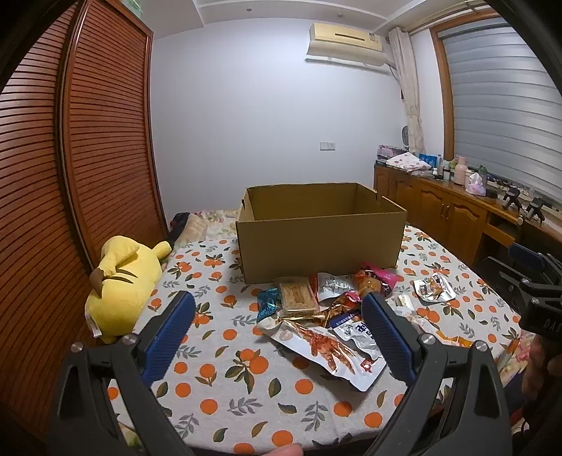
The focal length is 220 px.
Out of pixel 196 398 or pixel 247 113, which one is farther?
pixel 247 113

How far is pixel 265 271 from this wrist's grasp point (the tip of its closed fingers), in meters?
0.24

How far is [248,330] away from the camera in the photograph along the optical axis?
279 mm

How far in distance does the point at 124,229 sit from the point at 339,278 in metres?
0.94

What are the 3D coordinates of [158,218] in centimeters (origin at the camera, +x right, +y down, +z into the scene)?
(-75.3, -9.3, 119.0)

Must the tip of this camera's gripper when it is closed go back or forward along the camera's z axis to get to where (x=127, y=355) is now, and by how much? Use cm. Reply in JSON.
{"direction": "back", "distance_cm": 7.7}

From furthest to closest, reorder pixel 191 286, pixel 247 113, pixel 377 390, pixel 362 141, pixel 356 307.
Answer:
pixel 362 141 → pixel 247 113 → pixel 191 286 → pixel 356 307 → pixel 377 390

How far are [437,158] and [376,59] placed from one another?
1239mm

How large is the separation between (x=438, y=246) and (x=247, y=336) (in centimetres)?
49.5

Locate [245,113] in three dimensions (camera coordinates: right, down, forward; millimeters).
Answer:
(-336, -1181, 1893)

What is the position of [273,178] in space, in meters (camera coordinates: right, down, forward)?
(-0.060, -0.568, 2.215)

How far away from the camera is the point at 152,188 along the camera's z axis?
1.12 meters

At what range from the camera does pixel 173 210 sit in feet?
7.21

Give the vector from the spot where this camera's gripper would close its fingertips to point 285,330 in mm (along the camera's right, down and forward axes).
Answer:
(8, 92, 130)

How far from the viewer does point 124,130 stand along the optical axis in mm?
769

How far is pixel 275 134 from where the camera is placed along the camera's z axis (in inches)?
79.49

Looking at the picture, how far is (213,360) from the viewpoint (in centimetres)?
23.0

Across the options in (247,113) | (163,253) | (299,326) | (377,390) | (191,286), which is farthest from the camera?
(247,113)

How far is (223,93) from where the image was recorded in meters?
1.77

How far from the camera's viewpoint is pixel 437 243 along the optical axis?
1.493 ft

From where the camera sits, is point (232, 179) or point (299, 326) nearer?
point (299, 326)

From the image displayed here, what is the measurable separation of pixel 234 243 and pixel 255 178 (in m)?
1.77

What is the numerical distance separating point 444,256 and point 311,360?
0.42m

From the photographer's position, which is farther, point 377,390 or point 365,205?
point 365,205

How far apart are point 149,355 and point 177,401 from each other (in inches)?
7.69

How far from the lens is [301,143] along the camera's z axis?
6.857ft

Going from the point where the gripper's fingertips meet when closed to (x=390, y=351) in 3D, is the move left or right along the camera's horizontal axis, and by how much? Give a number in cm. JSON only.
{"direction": "right", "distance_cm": 4.8}
